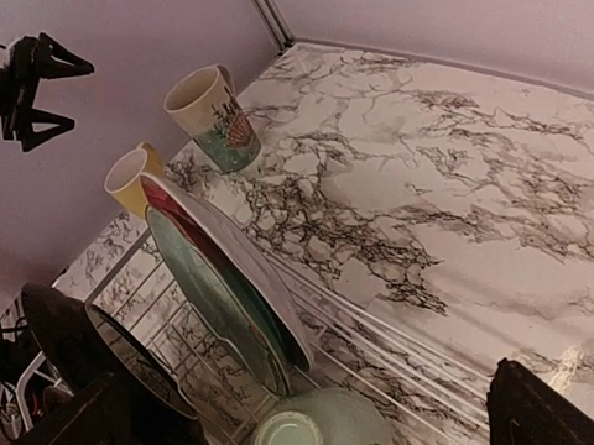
### What translation, sideways and vertical only, points the jaws at the pale green bowl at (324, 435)?
right by 1.5 cm / down by 18.2 cm

### Distance from the jaw tips to the pale green bowl along the approach axis?
9.7 cm

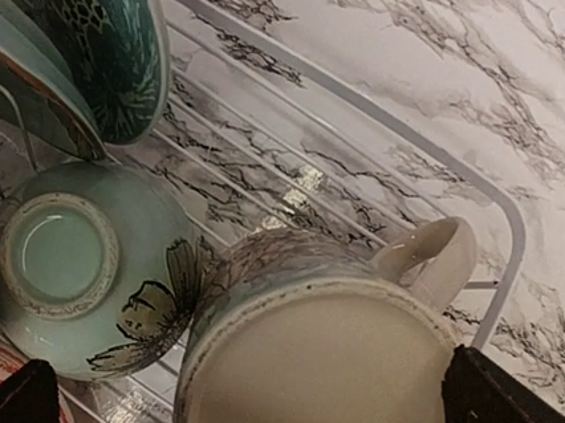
### Distance from the jaw tips to the handle at (440, 277) along the approach axis?
4.8 cm

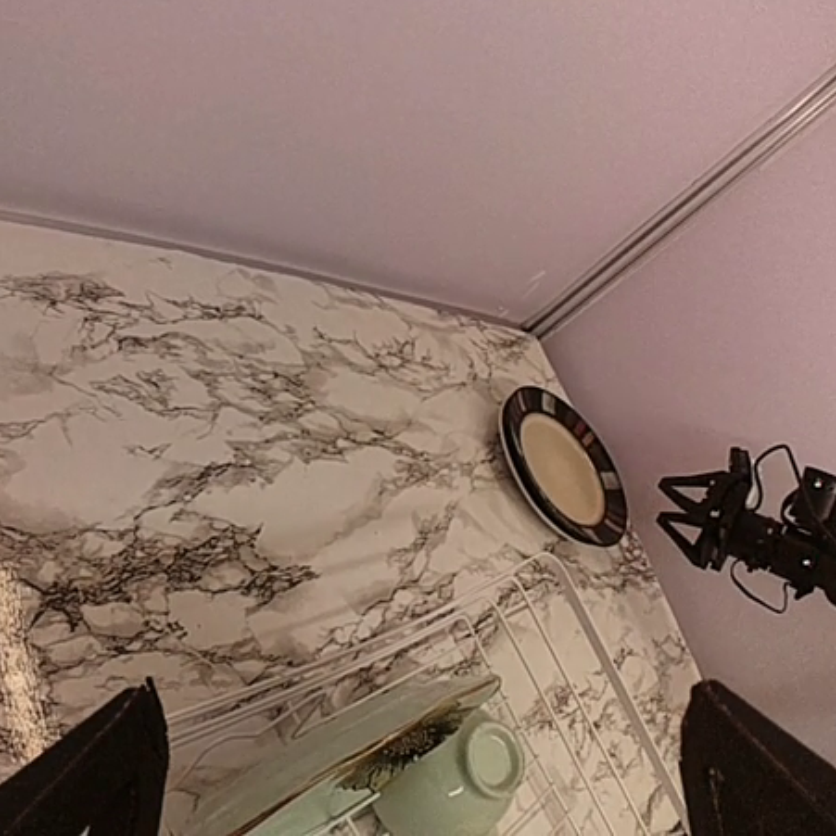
### Distance from the jaw tips to the green bowl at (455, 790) along the approach axis?
14.1 cm

